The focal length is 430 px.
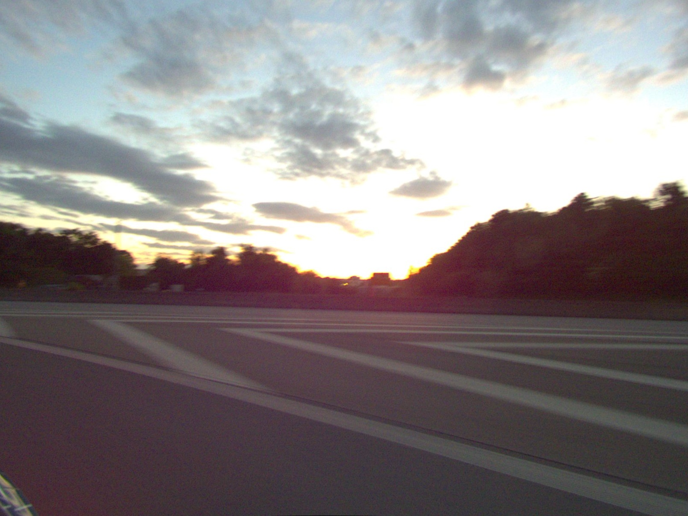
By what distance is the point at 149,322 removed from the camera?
11.0 m

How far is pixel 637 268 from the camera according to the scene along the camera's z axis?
48458 mm

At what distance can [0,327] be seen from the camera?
982cm

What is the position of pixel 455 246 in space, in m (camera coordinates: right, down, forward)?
(19.06, -1.91, 74.39)

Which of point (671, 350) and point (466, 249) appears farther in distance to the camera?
point (466, 249)

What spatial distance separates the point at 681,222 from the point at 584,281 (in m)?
12.5

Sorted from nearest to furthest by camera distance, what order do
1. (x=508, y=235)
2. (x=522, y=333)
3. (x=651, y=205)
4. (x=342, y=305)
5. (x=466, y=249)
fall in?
(x=522, y=333), (x=342, y=305), (x=651, y=205), (x=508, y=235), (x=466, y=249)

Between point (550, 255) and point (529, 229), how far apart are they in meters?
11.4

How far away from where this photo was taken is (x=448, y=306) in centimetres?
2465

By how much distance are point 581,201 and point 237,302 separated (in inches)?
2313

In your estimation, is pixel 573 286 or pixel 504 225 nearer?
pixel 573 286

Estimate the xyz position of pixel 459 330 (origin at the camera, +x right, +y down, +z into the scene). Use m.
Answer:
(2.72, 1.69, 10.33)

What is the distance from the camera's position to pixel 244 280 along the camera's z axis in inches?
2652

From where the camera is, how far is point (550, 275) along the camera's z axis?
53250 mm

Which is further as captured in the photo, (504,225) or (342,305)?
(504,225)

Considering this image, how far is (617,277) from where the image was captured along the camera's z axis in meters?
49.2

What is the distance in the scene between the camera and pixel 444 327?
11.2m

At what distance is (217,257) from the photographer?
70.1 m

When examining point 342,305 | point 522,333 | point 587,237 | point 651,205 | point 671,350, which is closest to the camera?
point 671,350

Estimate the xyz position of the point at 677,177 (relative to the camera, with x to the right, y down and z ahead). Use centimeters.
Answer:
(4064, -950, 5381)

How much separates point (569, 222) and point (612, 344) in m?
56.5

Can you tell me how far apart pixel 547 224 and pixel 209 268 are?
51.5m

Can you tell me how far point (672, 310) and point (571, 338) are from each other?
18.2 meters
